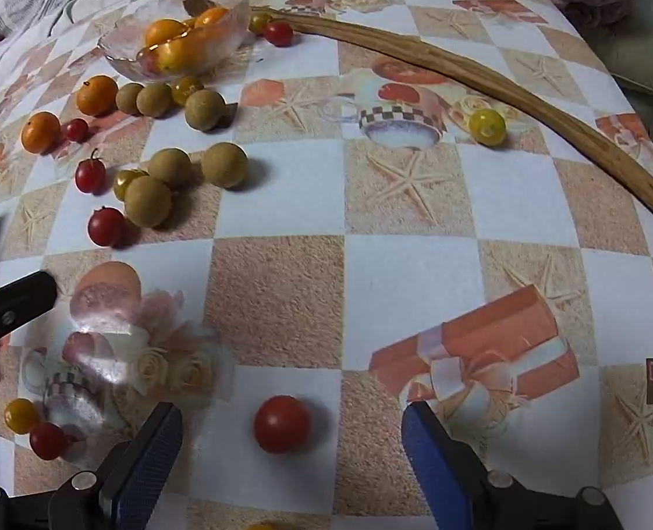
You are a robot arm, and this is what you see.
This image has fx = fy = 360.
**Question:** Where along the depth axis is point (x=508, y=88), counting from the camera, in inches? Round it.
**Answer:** 8in

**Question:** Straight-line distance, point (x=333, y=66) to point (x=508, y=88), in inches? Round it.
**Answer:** 5in

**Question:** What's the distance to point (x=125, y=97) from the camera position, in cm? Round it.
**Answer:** 21cm

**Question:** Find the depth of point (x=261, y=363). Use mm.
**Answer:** 150mm

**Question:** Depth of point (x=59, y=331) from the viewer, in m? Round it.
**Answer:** 0.16m

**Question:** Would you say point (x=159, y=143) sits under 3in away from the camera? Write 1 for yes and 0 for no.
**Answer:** 0

